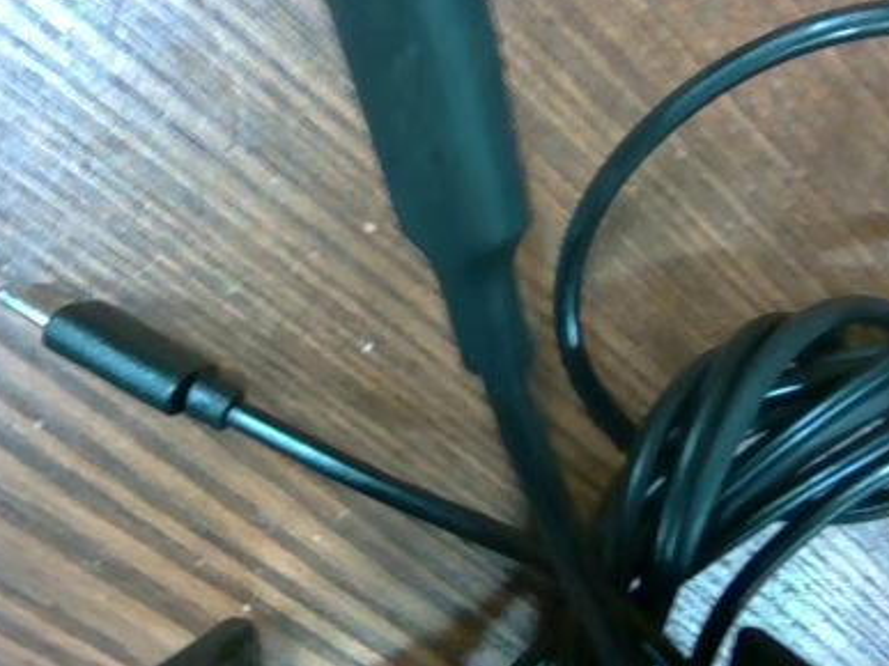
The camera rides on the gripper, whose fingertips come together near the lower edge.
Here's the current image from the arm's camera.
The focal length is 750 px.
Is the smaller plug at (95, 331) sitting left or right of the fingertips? Left.
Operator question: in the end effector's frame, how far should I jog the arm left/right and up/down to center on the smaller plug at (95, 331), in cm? Left by 4.4 centimetres; up by 4.3 centimetres.
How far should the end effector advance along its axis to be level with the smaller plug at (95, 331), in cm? Approx. 0.6 centimetres.
